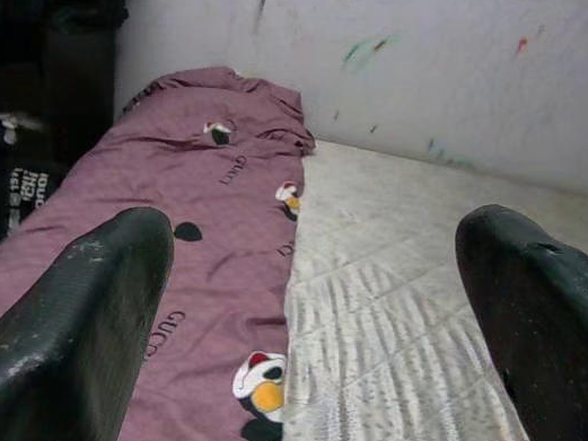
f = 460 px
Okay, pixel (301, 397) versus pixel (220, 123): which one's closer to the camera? Pixel (301, 397)
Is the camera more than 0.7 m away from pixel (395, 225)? Yep
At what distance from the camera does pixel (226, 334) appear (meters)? 0.602 m
